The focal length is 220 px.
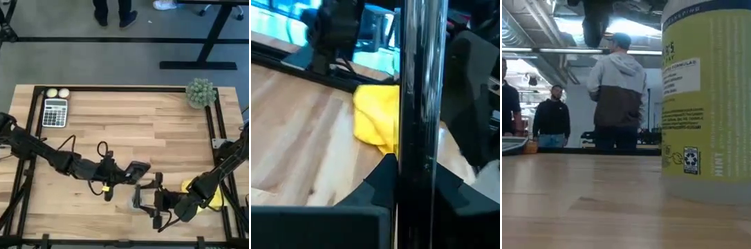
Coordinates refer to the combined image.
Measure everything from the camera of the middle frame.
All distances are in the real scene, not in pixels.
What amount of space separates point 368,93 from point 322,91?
0.487 ft

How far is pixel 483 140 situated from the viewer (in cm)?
14.7

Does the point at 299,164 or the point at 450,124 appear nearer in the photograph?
the point at 450,124

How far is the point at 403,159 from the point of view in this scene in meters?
0.07

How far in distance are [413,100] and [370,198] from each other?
0.03 meters

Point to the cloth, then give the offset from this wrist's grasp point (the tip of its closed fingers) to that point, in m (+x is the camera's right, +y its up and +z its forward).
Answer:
(376, 124), offset (-0.014, 0.021, 0.300)

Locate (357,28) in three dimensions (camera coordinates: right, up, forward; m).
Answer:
(-0.036, 0.198, 0.467)

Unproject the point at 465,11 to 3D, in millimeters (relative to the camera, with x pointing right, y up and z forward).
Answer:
(96, 120, 232)

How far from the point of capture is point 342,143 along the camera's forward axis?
42.1 cm

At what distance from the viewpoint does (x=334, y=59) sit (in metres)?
0.51

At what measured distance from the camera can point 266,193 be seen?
29.8 centimetres

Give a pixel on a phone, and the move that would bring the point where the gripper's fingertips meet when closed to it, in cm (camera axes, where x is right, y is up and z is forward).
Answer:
[419, 97], offset (-0.2, 2.9, -3.8)

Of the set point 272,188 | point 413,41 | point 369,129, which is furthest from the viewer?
point 369,129

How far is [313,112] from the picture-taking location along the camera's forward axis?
469 mm

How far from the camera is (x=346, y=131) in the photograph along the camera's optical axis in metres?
0.45

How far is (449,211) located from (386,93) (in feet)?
1.30

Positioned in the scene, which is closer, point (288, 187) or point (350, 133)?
point (288, 187)

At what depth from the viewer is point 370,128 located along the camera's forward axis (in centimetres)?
41.8

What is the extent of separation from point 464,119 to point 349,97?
424mm
